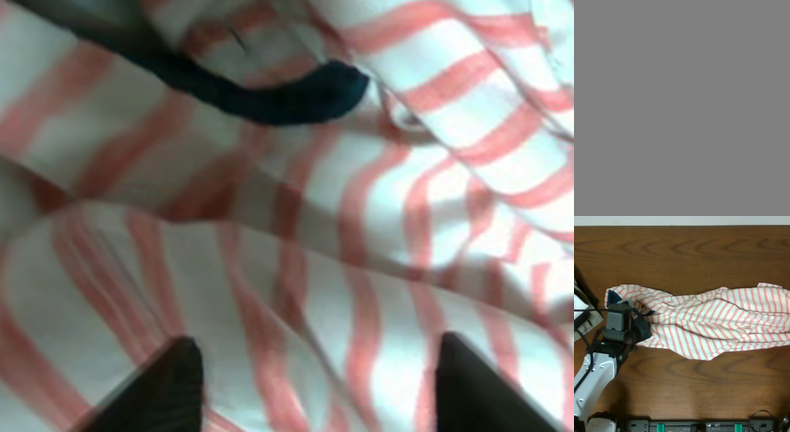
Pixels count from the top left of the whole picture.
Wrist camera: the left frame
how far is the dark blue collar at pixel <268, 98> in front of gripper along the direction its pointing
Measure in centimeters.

About 7.6 cm.

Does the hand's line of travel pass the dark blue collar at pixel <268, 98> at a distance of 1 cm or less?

No.

